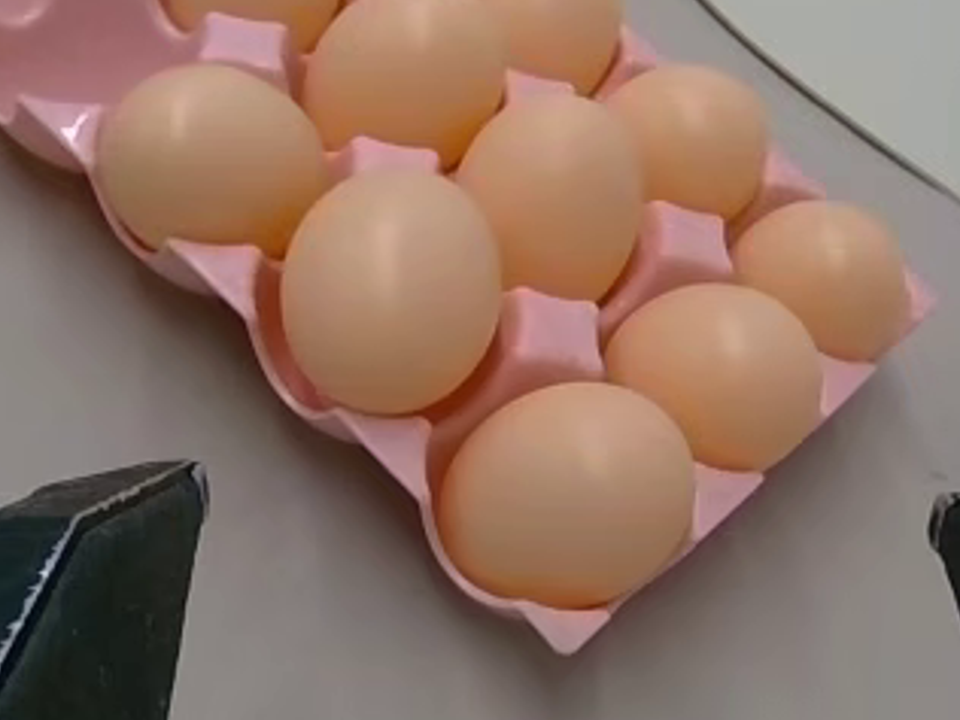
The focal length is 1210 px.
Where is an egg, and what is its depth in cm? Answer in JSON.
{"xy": [566, 490], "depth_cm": 20.0}
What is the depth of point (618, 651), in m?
0.228
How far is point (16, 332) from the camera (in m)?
0.237
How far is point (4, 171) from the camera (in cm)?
26.2
